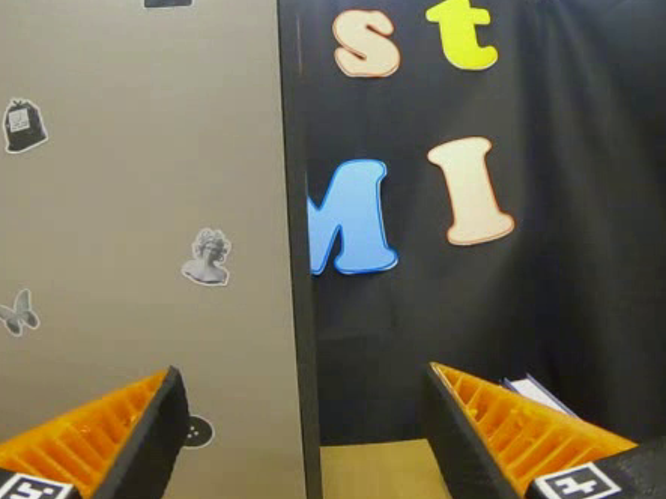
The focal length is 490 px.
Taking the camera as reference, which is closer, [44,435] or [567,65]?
[44,435]

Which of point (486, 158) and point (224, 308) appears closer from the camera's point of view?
point (224, 308)

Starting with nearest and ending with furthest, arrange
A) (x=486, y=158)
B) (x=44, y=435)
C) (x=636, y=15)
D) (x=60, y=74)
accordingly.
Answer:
(x=44, y=435)
(x=60, y=74)
(x=636, y=15)
(x=486, y=158)

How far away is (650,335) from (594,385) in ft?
0.60

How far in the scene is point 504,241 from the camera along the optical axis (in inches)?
43.23

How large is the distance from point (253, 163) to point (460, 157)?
849 mm

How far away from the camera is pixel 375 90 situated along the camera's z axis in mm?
1119

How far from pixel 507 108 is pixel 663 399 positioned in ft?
2.90

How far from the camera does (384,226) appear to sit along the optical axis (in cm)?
109.4

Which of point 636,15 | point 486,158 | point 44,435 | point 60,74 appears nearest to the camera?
point 44,435

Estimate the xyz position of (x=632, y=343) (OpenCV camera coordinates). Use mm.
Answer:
(622, 255, 857)

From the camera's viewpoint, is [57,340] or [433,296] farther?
[433,296]

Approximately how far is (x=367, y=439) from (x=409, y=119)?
2.882 ft

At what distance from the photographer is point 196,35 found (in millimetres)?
345

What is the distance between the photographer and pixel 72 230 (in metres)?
0.35

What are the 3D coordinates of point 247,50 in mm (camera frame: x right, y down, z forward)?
(-71, -186, 360)

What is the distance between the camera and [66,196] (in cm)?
34.4

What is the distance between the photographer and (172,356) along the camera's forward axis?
38.0 centimetres

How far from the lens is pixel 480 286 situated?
1087mm

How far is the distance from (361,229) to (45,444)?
1010 mm

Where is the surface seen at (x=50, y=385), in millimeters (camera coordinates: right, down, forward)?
(-241, 150, 358)

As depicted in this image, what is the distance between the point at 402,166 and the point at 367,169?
0.275 feet

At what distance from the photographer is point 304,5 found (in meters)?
1.11
